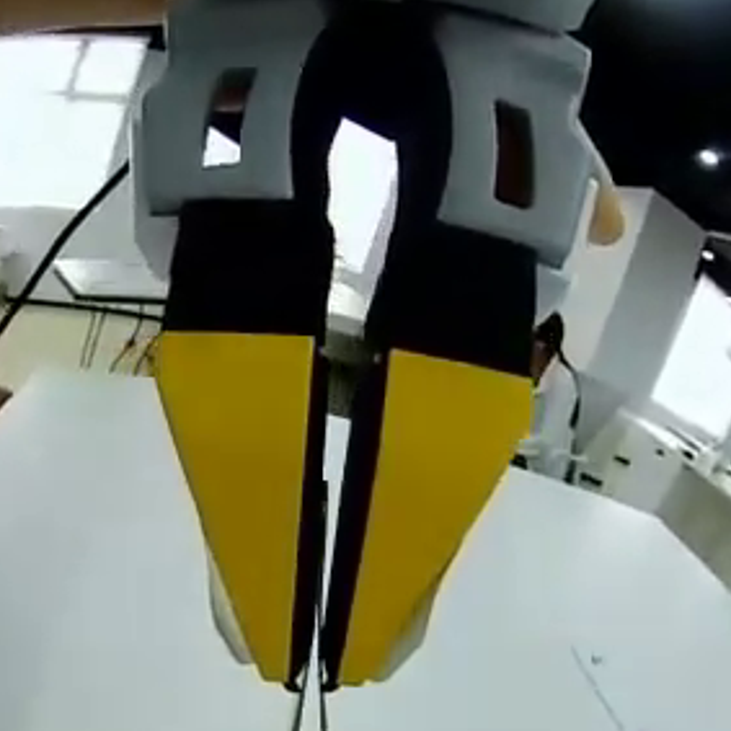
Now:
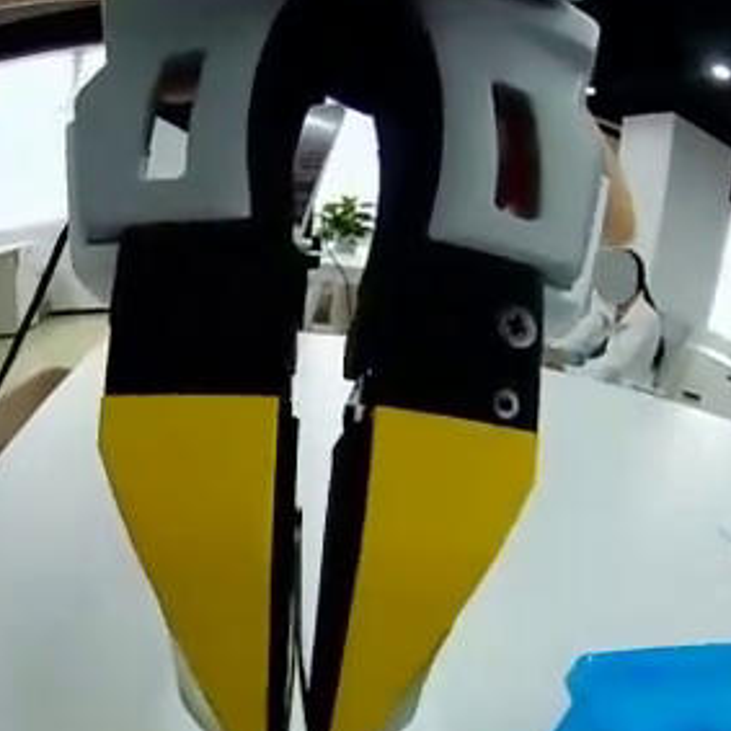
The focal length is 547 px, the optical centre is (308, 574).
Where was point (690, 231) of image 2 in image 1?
[648, 303]
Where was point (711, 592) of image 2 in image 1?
[522, 701]
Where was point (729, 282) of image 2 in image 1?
[680, 356]
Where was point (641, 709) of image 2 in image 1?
out of view
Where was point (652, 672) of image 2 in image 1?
out of view
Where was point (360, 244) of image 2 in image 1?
hidden
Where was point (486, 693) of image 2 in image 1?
out of view
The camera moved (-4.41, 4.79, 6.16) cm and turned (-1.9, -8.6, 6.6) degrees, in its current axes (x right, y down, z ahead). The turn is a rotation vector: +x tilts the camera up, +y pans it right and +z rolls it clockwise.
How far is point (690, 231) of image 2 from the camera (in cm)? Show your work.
In image 1: (648, 303)
Lens distortion: too large to triangulate
Estimated depth ≈ 277.6 cm
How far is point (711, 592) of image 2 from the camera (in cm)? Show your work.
In image 1: (522, 701)
Lens distortion: too large to triangulate
Estimated depth ≈ 28.9 cm
